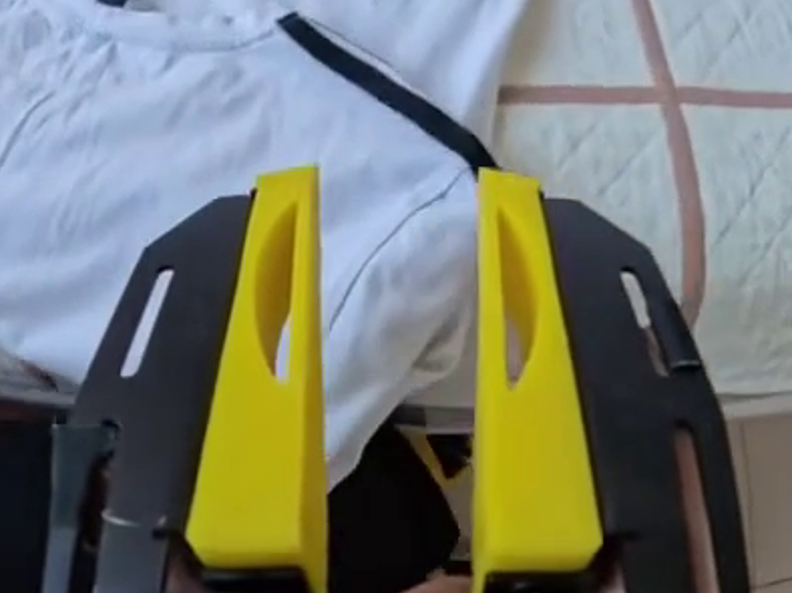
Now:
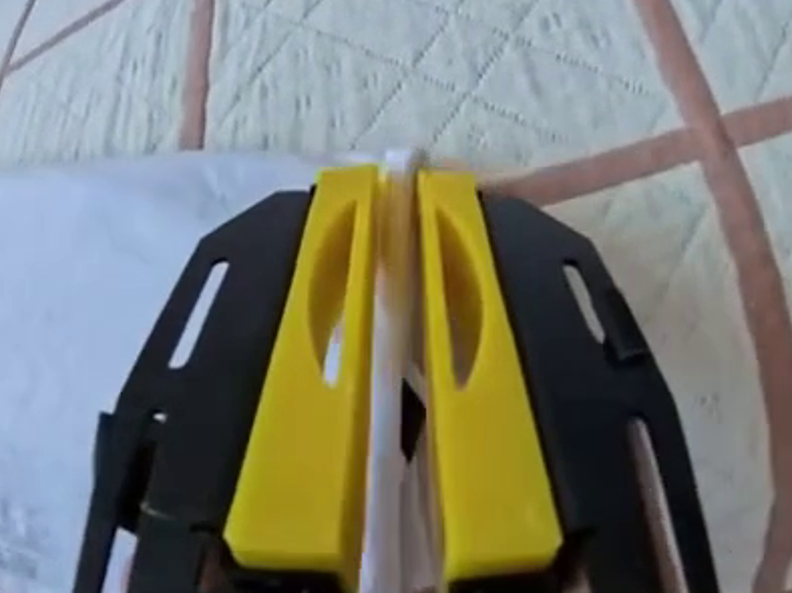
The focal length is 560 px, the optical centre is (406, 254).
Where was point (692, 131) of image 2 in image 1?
[659, 90]
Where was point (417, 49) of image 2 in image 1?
[506, 5]
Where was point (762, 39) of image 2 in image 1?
[703, 57]
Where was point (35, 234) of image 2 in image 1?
[190, 32]
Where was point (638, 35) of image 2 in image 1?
[635, 37]
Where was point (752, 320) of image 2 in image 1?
[679, 187]
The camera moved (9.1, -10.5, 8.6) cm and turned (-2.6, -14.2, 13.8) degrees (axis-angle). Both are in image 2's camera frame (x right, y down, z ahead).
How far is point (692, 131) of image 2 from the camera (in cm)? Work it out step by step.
In image 1: (659, 90)
Lens distortion: too large to triangulate
Estimated depth ~ 15.8 cm
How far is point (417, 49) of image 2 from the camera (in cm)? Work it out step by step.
In image 1: (506, 5)
Lens distortion: too large to triangulate
Estimated depth ~ 20.1 cm
